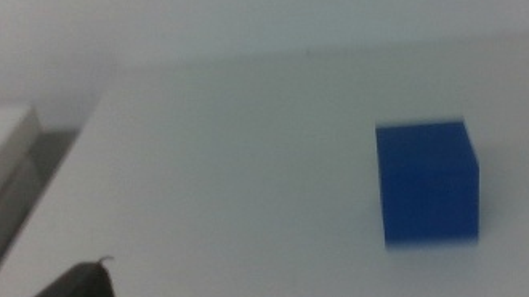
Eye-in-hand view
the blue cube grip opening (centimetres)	5
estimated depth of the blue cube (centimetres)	37
